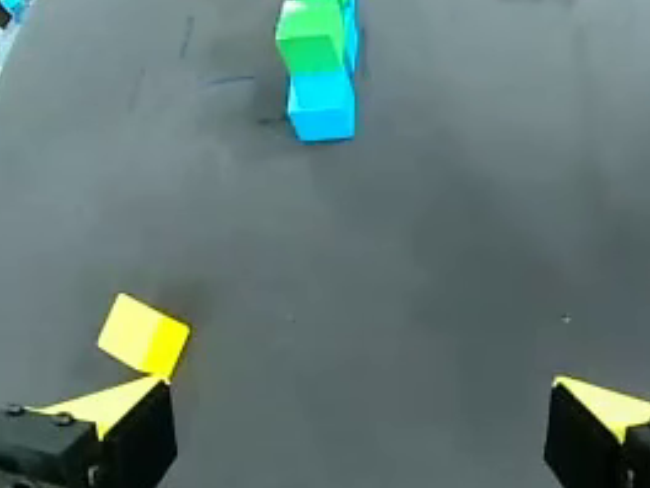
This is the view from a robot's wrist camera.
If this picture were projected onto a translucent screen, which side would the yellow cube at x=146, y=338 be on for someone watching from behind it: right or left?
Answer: right
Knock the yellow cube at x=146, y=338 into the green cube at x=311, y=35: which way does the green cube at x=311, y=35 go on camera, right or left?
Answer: right
